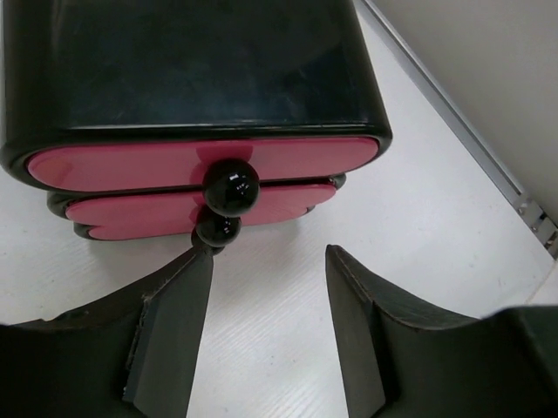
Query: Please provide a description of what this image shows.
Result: Glossy black box-like objects with pinkish-red fronts and round black knobs sit on a white surface, with two dark gripper fingers in the foreground.
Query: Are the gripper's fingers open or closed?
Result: Open
Query: Which is nearest the camera out of point <323, 52> and point <171, 252>?
Result: point <323, 52>
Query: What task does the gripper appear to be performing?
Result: Reaching towards a black knob
Query: Calculate the distance from point <163, 150> to the point located at <200, 61>.
Result: ~4.5 centimeters
